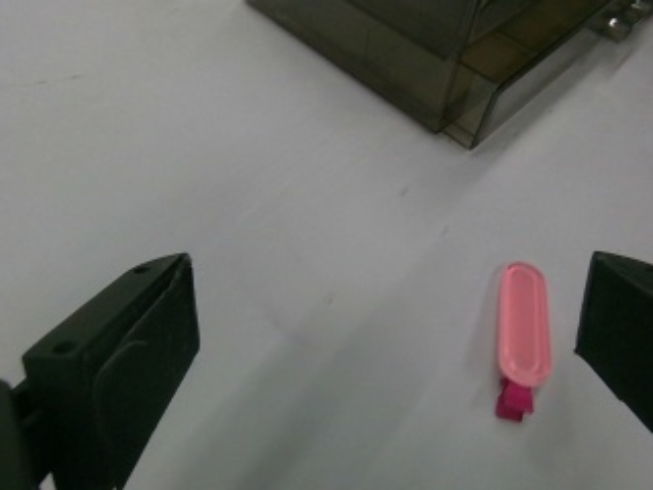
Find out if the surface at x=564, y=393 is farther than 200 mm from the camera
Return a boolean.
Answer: False
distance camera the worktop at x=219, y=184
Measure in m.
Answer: 0.172
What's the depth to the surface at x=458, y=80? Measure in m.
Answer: 0.161
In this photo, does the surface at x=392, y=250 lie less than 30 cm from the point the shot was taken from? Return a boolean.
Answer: True
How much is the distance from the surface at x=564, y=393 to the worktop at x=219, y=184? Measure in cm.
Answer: 14.0
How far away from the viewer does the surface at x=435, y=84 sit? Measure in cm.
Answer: 16.6
